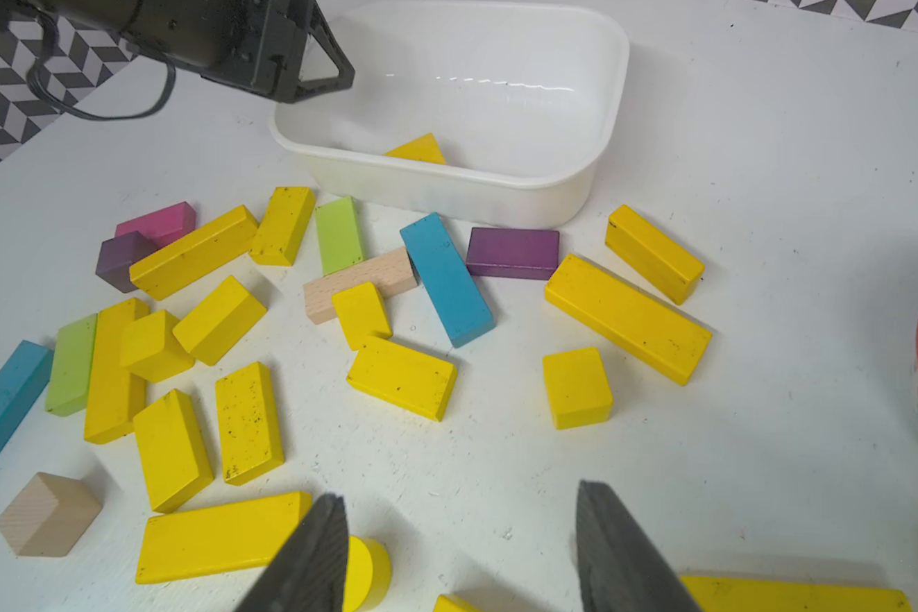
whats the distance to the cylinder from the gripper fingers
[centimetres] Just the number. 15.6
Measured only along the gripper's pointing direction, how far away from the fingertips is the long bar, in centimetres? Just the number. 16.1
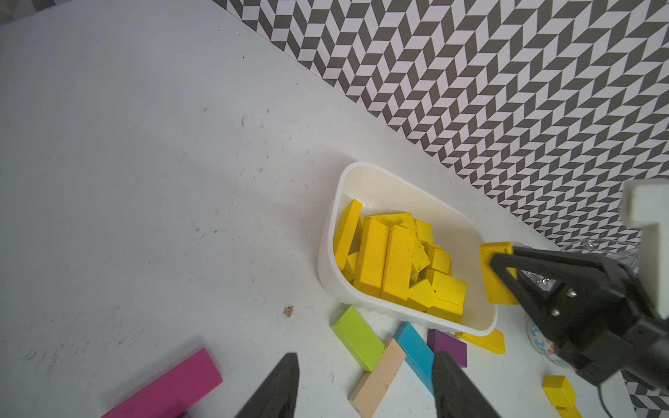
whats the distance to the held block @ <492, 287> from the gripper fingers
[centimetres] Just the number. 20.9
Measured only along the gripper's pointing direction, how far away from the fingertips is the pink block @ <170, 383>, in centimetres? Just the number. 4.1
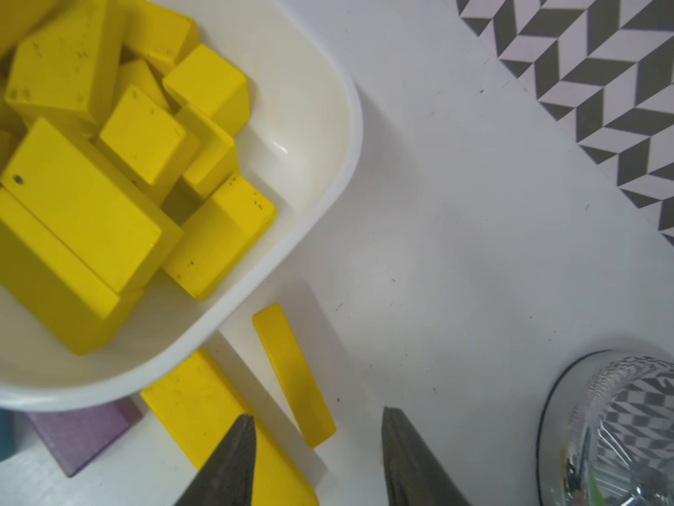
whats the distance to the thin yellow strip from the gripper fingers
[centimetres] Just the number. 4.5
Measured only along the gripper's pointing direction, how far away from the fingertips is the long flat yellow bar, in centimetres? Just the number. 2.9
